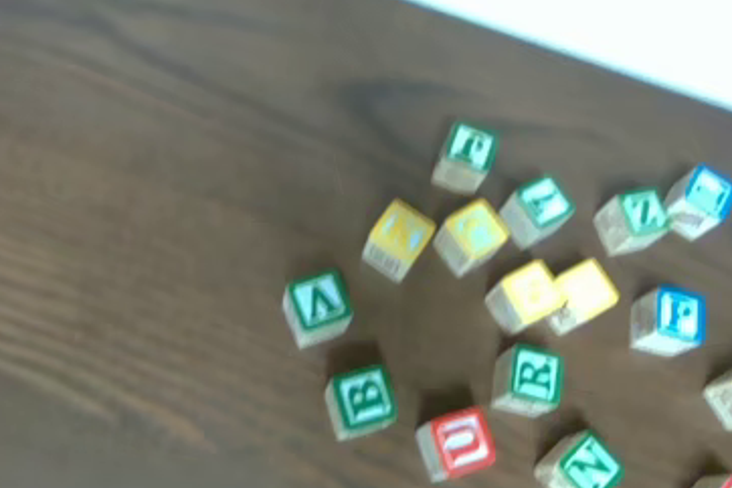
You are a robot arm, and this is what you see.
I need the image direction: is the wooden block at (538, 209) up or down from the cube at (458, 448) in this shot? up
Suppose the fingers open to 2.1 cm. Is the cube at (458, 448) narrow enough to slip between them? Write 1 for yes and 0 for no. 0
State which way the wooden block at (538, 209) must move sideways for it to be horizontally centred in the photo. left
